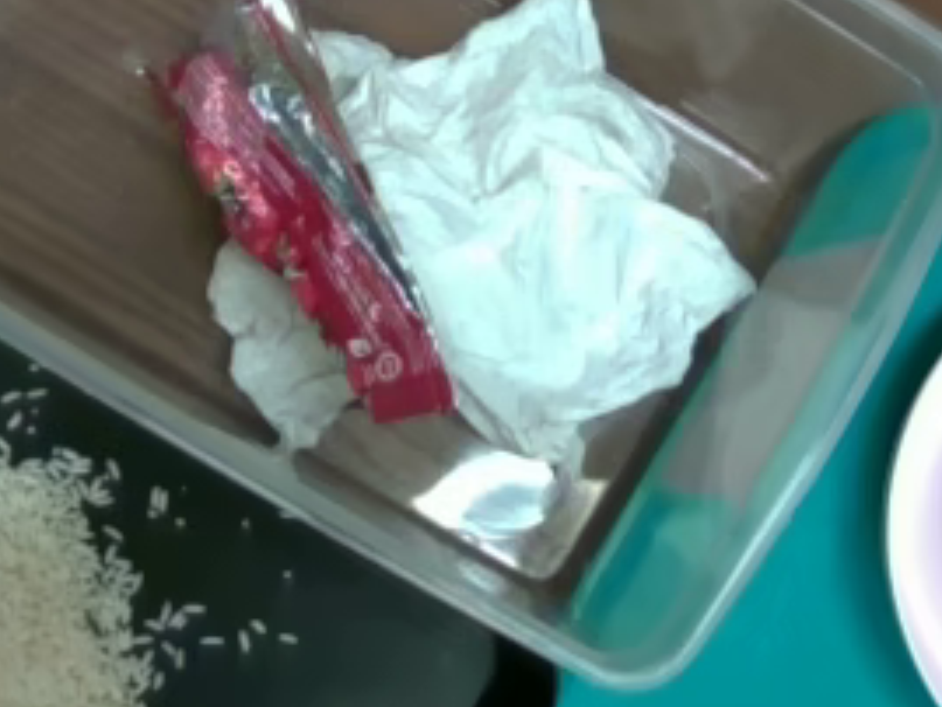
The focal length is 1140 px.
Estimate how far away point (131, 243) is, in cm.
36.9
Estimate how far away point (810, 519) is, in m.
0.375
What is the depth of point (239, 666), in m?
0.360
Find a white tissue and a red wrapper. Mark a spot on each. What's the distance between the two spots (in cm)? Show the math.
White tissue: at (576, 278), depth ~ 34.8 cm
Red wrapper: at (281, 173), depth ~ 32.4 cm
Gap across the image ~ 9.3 cm
Depth gap = 34.8 - 32.4 = 2.4 cm
Total distance = sqrt(gap across the image**2 + depth gap**2) = sqrt(9.3**2 + 2.4**2) = 9.6 cm
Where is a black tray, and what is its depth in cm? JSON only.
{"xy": [404, 701], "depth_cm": 36.2}
